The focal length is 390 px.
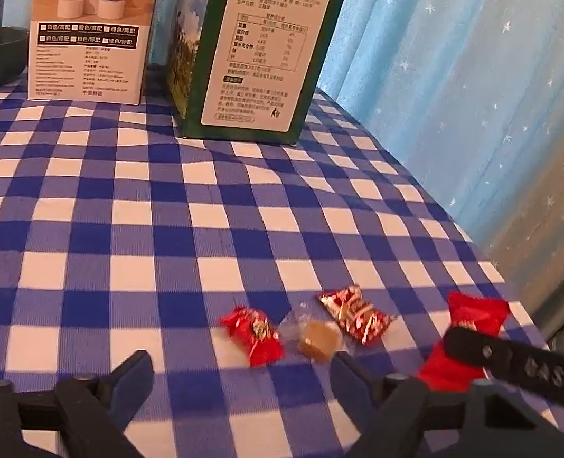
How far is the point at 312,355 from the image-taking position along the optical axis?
22.0 cm

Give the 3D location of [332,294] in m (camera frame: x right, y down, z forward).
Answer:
(0.034, 0.043, 0.257)

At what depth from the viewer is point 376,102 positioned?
2.443ft

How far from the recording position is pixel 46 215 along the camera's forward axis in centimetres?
23.5

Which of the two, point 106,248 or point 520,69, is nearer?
point 106,248

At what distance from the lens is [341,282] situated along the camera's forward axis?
0.280m

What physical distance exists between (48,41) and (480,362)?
0.463 m

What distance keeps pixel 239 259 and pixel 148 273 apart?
6.3cm

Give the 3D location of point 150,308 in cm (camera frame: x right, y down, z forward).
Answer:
(-7.4, 4.5, 21.1)

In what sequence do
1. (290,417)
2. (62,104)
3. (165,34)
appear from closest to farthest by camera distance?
(290,417) < (62,104) < (165,34)

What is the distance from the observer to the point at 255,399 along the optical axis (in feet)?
0.620

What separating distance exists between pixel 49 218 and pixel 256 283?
0.148 metres

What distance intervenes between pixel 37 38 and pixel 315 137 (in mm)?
338

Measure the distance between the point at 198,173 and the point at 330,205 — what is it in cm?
11.6

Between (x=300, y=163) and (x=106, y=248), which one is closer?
(x=106, y=248)

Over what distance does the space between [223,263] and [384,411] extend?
0.190 meters

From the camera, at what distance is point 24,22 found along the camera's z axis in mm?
363

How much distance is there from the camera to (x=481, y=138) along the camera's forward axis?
0.744 metres

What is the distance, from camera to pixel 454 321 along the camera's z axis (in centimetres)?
22.4

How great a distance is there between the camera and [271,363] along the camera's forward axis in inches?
8.22

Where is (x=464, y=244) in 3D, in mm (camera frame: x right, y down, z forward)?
(192, 13, 382)

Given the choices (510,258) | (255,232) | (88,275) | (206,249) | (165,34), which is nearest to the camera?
(88,275)
